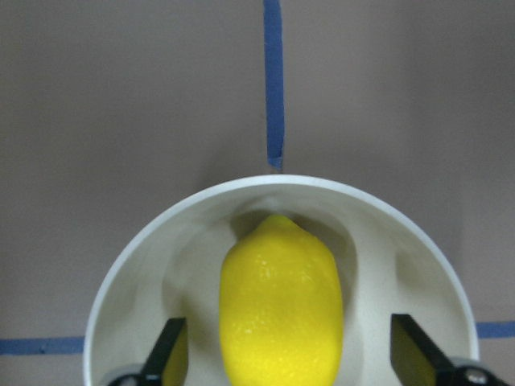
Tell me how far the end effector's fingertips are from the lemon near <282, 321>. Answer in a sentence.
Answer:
Measured at the fingertips, my distance to the lemon near <282, 321> is 0.4 cm.
